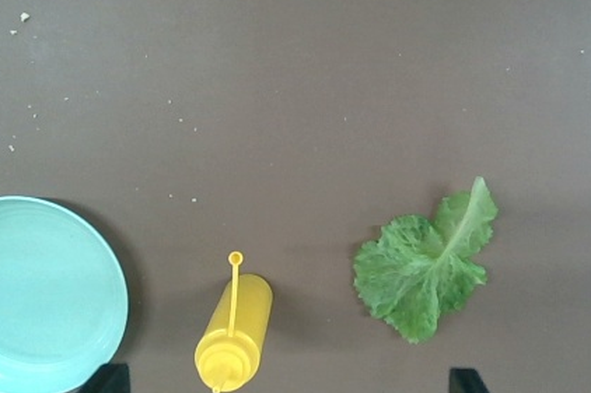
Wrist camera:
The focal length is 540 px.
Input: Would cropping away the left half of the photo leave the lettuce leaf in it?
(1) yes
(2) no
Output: 1
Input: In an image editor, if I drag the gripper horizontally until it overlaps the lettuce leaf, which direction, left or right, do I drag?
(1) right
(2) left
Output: 1
